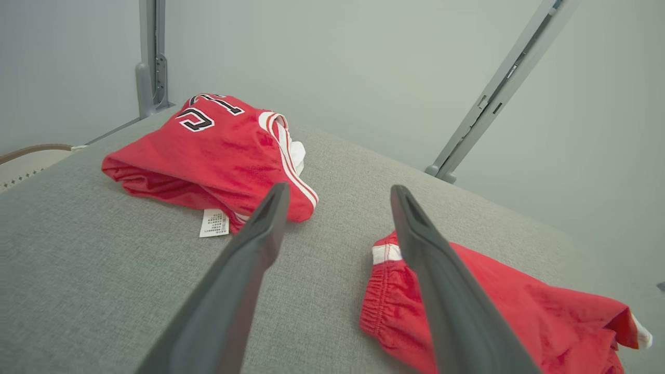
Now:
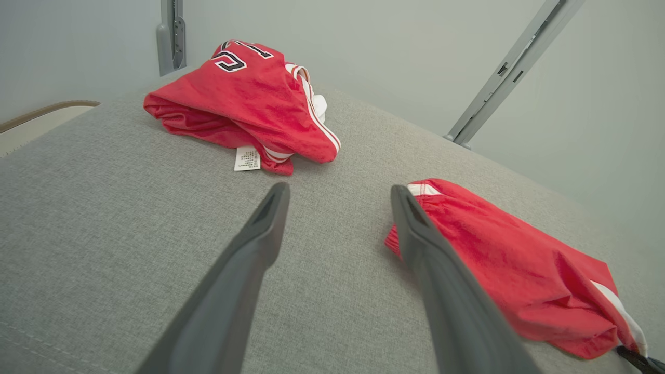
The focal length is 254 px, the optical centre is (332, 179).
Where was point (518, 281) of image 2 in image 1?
hidden
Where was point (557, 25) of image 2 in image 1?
[531, 59]
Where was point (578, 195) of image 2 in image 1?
[565, 220]
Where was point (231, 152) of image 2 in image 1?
[198, 215]
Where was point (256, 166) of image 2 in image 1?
[224, 231]
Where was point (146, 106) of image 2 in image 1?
[104, 168]
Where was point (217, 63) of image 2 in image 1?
[182, 122]
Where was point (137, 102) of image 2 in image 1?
[99, 160]
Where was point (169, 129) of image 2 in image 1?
[129, 191]
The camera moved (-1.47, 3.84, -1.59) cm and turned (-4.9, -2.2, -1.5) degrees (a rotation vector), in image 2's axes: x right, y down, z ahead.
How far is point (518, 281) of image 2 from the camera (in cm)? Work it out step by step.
Same point in image 1: hidden, so can't triangulate
Depth ~ 19.6 cm
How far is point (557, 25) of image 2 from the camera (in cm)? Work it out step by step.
Same point in image 1: (531, 59)
Lens distortion: too large to triangulate
Depth ~ 62.7 cm
